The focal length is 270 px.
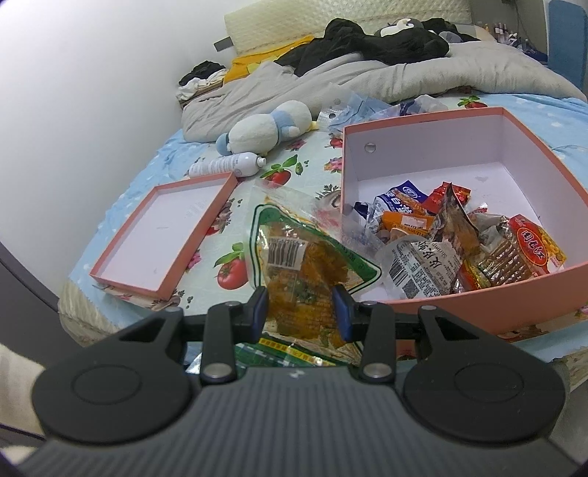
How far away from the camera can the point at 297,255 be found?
141 millimetres

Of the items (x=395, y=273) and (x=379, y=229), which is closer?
(x=395, y=273)

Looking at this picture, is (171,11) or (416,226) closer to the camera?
(416,226)

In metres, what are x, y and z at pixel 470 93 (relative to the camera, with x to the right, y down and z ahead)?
(0.523, -0.409, 0.631)

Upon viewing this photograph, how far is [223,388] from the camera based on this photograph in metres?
0.050

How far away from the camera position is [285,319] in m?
0.137

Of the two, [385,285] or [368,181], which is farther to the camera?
[368,181]

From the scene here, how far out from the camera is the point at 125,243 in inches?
24.92

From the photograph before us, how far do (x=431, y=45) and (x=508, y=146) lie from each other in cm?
60.8

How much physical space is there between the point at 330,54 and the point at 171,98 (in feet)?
4.847

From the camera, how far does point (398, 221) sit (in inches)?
13.94

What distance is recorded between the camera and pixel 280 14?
61.07 inches

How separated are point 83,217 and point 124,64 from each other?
1.073 meters

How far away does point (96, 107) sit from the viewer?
1.206 metres

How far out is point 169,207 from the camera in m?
0.695

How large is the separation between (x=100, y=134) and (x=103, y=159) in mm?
158

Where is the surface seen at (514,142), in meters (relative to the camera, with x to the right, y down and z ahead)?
(0.368, -0.147, 0.340)

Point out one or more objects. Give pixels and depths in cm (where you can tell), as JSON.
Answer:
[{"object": "pink box", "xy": [477, 294], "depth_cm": 17.0}, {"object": "bed", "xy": [294, 171], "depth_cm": 61.0}, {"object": "clear snack bag", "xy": [294, 264]}]
